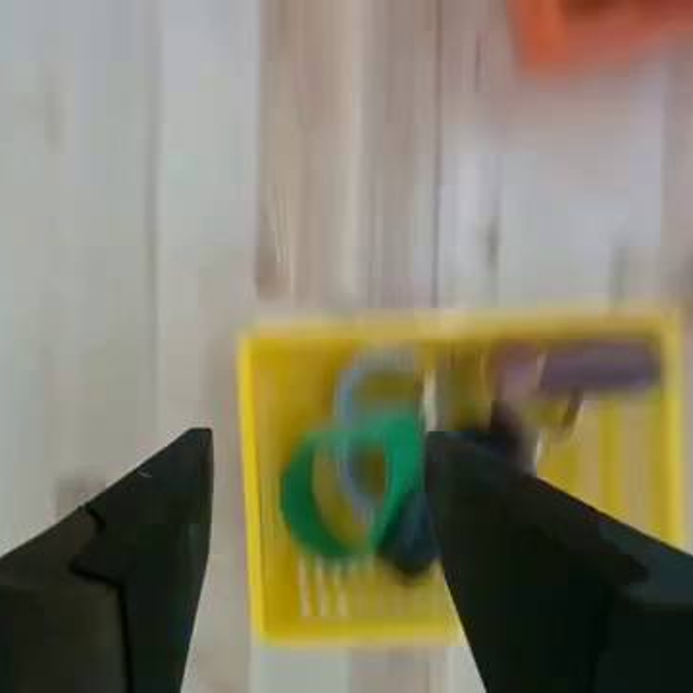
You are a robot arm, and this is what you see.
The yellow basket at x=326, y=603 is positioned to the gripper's right.
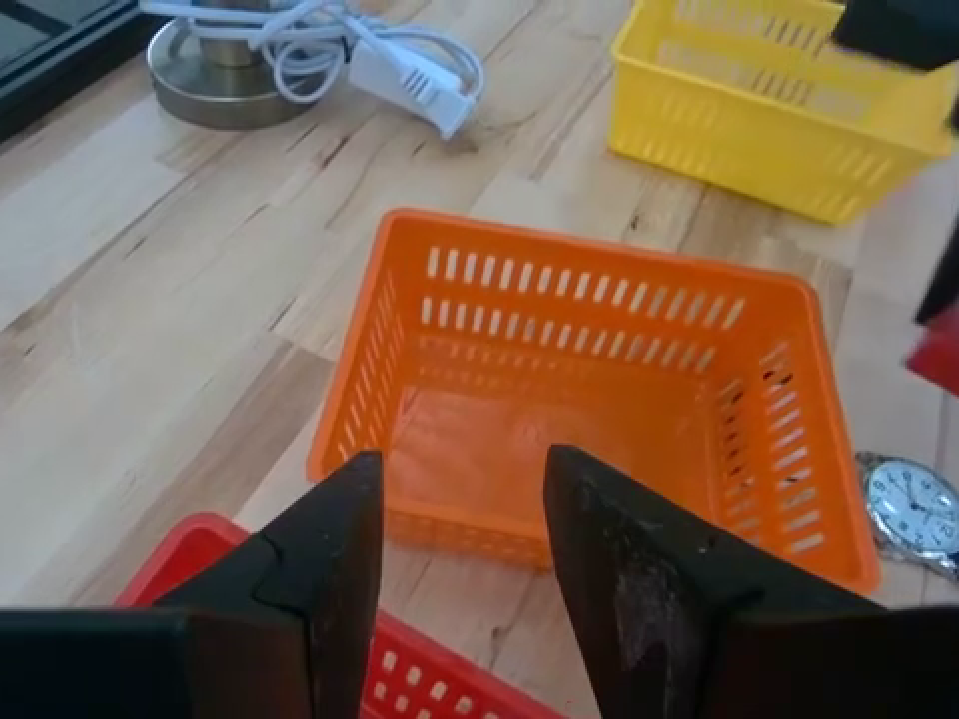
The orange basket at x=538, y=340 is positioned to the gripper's right.
